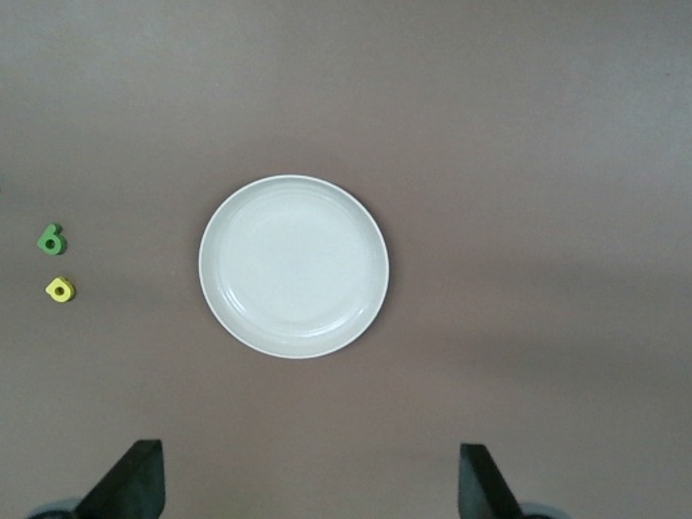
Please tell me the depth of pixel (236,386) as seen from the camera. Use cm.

58.8 cm

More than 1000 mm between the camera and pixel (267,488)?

nope

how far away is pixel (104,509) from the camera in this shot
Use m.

0.113 m

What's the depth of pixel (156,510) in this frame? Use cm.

14.2 cm

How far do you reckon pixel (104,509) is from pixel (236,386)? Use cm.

49.0 cm

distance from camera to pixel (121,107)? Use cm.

51.6 cm

